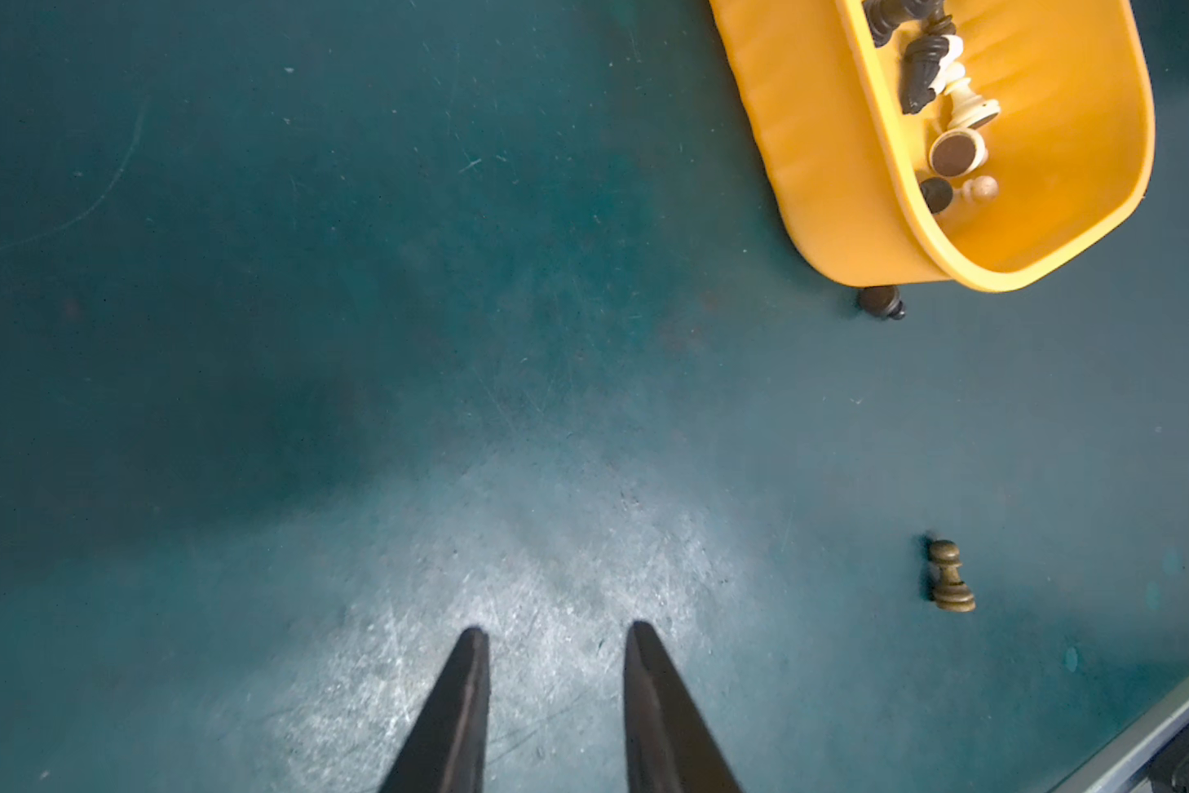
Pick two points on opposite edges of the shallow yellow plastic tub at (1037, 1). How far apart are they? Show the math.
Physical span: about 16.9 cm
Opposite edges: (739, 86), (1148, 86)
Span in the image = 1148 - 739 = 409 px
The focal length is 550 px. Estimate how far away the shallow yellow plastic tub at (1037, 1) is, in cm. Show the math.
Distance = focal length * physical span / span in the image = 550 * 16.9 / 409 = 22.7 cm
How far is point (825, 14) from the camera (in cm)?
17.5
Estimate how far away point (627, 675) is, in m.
0.093
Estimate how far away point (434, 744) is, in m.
0.068
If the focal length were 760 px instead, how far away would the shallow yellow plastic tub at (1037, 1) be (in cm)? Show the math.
Distance = focal length * physical span / span in the image = 760 * 16.9 / 409 = 31.4 cm
